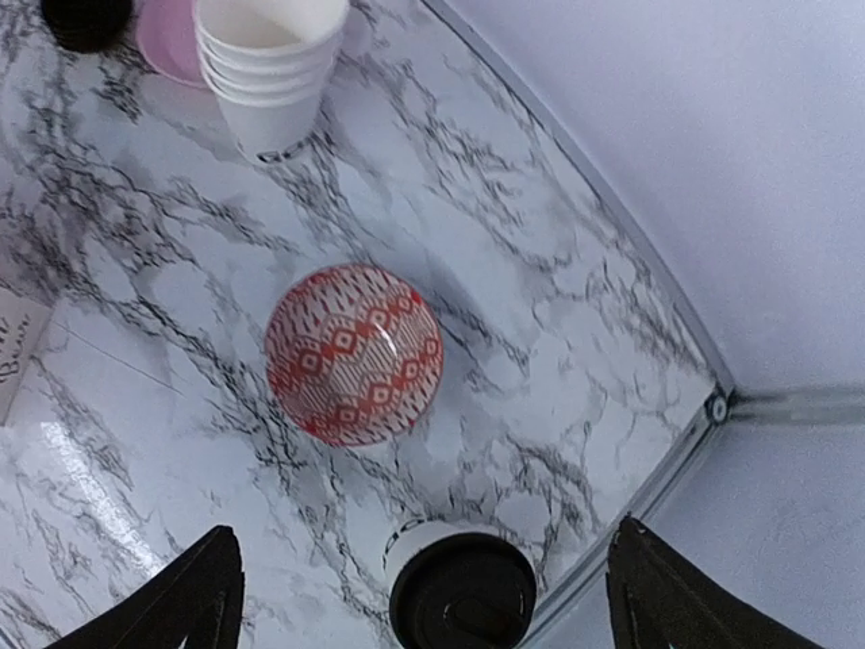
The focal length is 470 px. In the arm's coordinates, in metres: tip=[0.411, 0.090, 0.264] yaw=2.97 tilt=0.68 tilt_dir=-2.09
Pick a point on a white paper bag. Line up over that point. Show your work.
White paper bag: pixel (22, 317)
Spot straight below the gripper: (333, 452)
Gap right in the picture: about -0.269 m
Gap up in the picture: about 0.093 m
Picture right, in the arm's axes = (cos(yaw), sin(yaw)) = (cos(2.97), sin(2.97)) = (-0.985, 0.171)
Picture up, in the arm's axes = (-sin(yaw), cos(yaw)) = (-0.171, -0.985)
Move = gap right * picture right + gap up * picture up = -0.269 * (-0.985, 0.171) + 0.093 * (-0.171, -0.985) = (0.249, -0.138) m
New position = tip + move = (0.411, 0.090) + (0.249, -0.138) = (0.660, -0.048) m
Length of the move = sqrt(0.249^2 + (-0.138)^2) = 0.285 m
Already lined up (within 0.02 m)? 0.285 >= 0.02, so no
